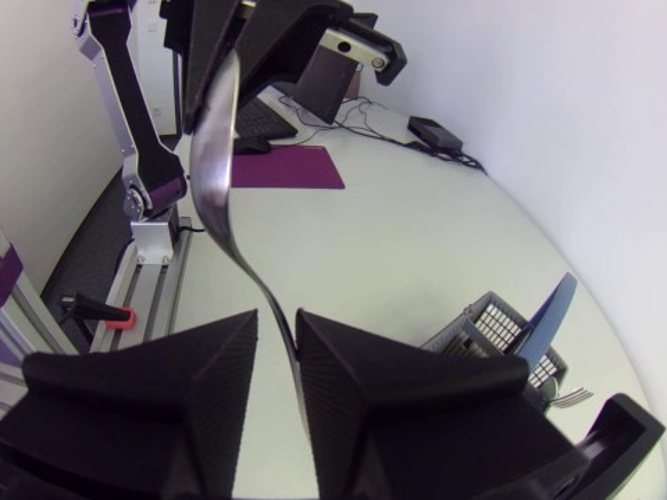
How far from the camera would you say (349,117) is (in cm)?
119.5

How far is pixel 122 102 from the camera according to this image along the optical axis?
0.296m

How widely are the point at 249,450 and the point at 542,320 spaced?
0.981 ft

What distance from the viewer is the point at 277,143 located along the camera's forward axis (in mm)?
880

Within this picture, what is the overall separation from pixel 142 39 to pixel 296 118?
6.854 ft

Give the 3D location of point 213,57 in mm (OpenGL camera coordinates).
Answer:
(-33, 57, -75)

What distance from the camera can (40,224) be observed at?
3.423 ft

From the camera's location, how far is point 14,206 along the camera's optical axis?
2.724ft

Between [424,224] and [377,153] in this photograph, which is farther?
[377,153]

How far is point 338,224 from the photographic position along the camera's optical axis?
614mm

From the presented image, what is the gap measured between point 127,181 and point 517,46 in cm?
109.3

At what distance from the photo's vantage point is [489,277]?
0.567 meters

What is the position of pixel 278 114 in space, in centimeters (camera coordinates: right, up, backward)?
(-18.1, 47.4, -102.2)

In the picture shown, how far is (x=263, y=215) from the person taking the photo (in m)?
0.595

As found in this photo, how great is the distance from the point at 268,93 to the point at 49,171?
3.985 feet

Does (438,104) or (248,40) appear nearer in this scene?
(248,40)

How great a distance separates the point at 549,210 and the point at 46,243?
2072mm

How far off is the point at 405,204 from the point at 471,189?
11.49 inches

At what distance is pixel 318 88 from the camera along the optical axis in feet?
3.089

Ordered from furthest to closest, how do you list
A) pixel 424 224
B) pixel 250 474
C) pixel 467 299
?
pixel 424 224 > pixel 467 299 > pixel 250 474

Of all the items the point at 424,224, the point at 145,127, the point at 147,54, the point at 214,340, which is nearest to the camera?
the point at 214,340

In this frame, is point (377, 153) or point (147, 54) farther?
point (147, 54)

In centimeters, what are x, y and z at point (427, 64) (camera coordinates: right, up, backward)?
(47.1, 84.1, -124.3)
